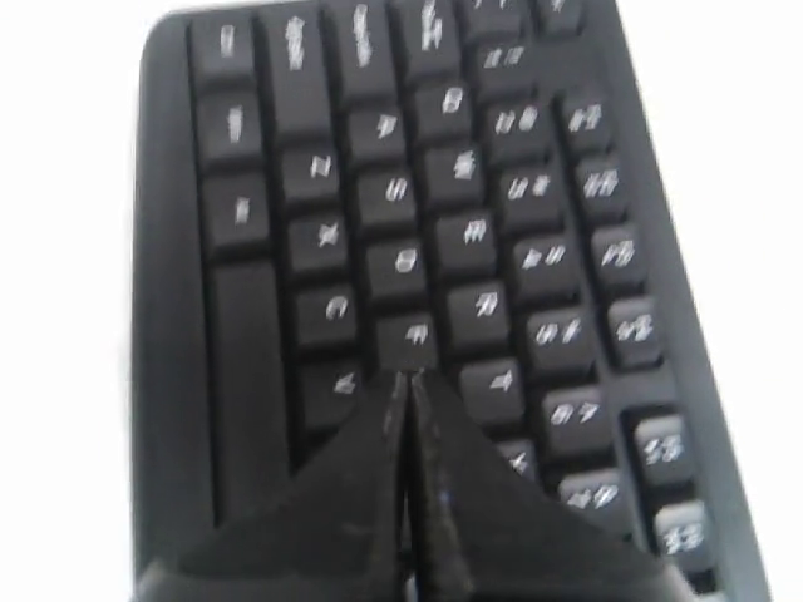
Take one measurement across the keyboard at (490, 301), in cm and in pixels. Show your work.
Real size: about 14.1 cm
Edges: (134, 301), (691, 301)
Size in pixels = 691 - 134 = 557 px
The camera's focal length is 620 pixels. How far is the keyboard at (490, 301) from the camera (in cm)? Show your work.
Depth = focal length * real size / size in pixels = 620 * 14.1 / 557 = 15.7 cm
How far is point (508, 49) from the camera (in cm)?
17.2
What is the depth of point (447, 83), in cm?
16.8
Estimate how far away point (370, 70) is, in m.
0.168
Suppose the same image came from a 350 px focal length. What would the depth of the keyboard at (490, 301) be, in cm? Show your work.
Depth = focal length * real size / size in pixels = 350 * 14.1 / 557 = 8.9 cm
